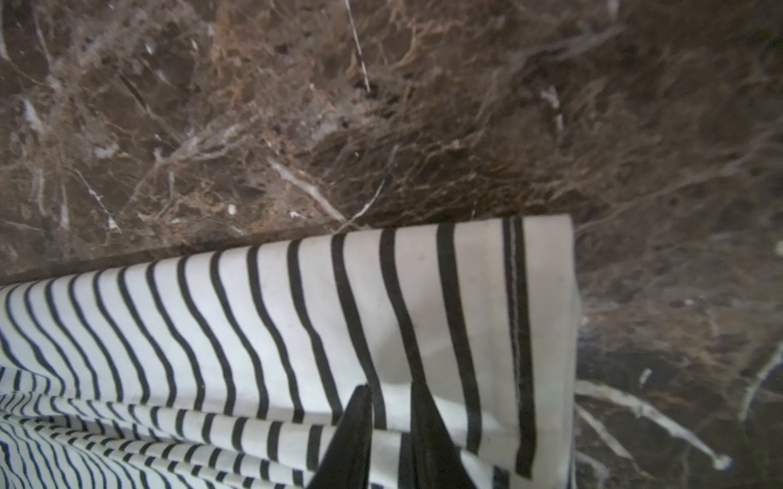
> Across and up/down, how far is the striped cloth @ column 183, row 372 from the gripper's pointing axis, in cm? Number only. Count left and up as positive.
[+10.1, -2.7]
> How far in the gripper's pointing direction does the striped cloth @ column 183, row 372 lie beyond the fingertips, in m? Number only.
0.033
